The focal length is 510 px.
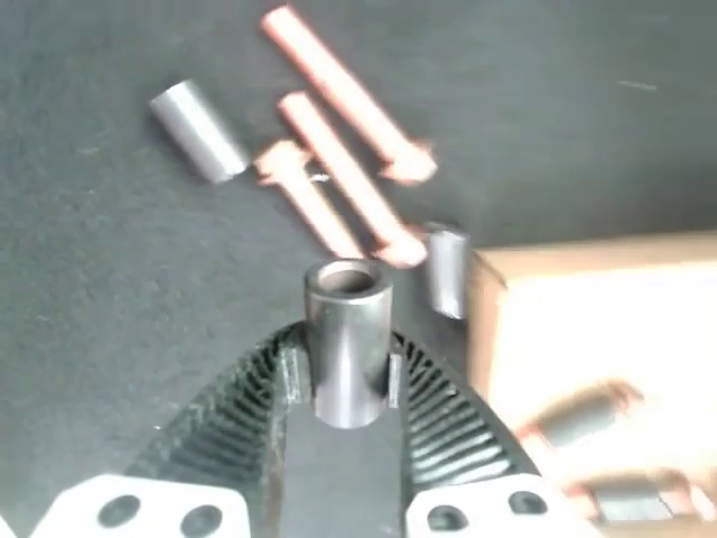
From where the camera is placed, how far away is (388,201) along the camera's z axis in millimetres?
212

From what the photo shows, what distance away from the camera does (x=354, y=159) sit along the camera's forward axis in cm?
20.5

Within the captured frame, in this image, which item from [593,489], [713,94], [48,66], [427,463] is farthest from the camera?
[593,489]

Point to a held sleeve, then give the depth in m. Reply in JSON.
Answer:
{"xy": [350, 325], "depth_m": 0.109}

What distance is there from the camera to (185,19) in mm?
182

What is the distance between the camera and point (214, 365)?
0.755ft

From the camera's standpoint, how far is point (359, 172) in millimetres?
199

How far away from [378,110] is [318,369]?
0.11 meters

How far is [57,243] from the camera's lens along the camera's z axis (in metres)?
0.20

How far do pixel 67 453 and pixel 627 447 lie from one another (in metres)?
0.28

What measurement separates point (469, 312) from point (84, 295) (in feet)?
0.54

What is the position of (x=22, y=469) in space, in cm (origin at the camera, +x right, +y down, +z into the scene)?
(-15.5, 9.7, 23.7)

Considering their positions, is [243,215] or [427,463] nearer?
[427,463]

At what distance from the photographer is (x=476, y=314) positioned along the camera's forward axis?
0.22m

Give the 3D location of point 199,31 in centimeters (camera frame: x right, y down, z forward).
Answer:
(-5.6, -8.3, 18.4)

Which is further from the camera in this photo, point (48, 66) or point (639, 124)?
point (639, 124)

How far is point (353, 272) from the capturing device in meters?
0.12

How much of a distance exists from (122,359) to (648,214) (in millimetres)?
243
